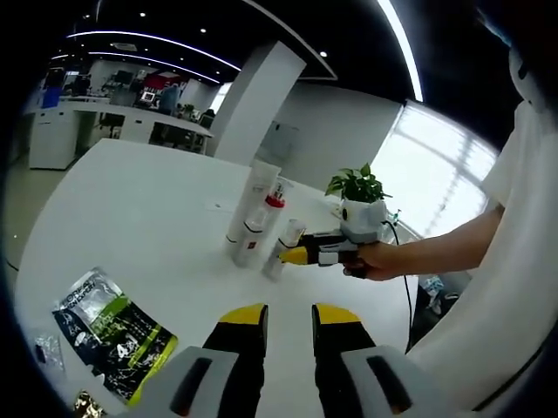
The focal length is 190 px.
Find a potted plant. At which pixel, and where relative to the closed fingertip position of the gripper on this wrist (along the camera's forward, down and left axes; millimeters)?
[358,186], offset (863, -243, -410)

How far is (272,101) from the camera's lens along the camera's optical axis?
2.326 metres

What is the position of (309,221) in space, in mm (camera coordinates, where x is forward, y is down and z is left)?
(735, 4, -87)

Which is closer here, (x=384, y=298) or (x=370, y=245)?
(x=370, y=245)

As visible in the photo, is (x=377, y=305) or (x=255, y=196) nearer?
(x=255, y=196)

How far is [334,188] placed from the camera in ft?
3.722

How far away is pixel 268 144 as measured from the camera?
3265 millimetres

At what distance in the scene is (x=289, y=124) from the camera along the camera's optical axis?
3154mm

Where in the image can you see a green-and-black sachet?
(114, 336)

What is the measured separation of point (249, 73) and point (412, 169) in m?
2.636

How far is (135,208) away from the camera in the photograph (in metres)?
0.282

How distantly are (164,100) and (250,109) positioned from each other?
192.9cm

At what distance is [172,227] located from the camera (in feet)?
1.006

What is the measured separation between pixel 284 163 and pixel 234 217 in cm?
304.2

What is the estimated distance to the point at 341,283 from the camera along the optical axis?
17.12 inches

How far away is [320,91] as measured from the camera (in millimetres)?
2774

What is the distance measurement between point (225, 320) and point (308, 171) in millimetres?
2972

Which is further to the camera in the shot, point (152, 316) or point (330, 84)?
point (330, 84)

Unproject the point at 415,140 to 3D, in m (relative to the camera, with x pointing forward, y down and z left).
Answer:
(1.907, -1.099, -1.761)
